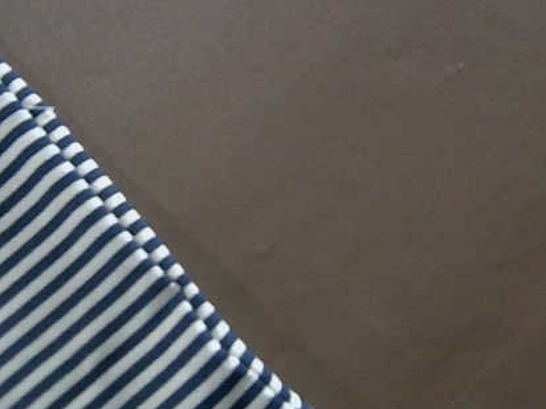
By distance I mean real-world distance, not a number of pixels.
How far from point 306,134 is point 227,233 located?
3.5 cm

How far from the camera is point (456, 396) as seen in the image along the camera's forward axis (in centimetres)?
16.5

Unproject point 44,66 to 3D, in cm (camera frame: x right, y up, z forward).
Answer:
(-6.6, 4.0, 17.2)

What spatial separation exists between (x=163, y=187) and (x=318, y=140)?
0.045 m

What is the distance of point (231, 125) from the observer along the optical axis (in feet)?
0.560

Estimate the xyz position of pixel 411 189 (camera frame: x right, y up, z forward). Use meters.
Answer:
(0.038, 0.004, 0.170)

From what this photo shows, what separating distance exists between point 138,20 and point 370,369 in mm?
116

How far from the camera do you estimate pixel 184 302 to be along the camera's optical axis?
6.45 inches

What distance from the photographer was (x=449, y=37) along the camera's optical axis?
174mm

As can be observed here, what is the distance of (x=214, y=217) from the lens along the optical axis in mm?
168

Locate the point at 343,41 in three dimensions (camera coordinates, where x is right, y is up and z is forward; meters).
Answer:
(0.020, 0.046, 0.173)

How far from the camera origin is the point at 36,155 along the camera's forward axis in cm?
16.6

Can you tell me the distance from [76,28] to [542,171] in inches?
5.40

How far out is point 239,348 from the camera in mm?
163

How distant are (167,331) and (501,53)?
0.394ft

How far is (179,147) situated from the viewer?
0.170 m

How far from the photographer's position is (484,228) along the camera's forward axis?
0.169m

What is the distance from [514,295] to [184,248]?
0.089 metres
